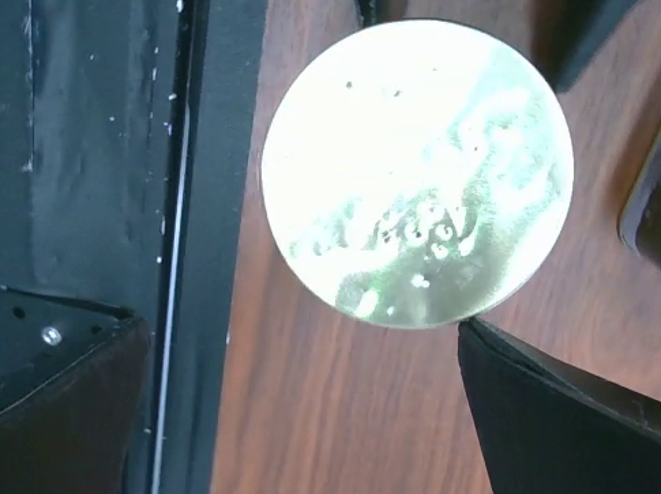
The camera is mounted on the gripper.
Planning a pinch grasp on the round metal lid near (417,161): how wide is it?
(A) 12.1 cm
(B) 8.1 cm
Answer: B
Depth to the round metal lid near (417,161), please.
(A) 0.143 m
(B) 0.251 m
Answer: A
